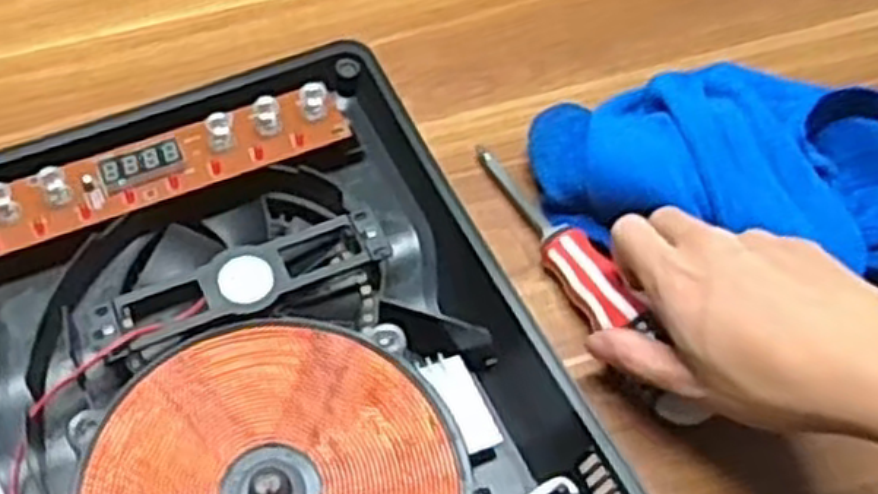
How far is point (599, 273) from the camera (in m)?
0.502
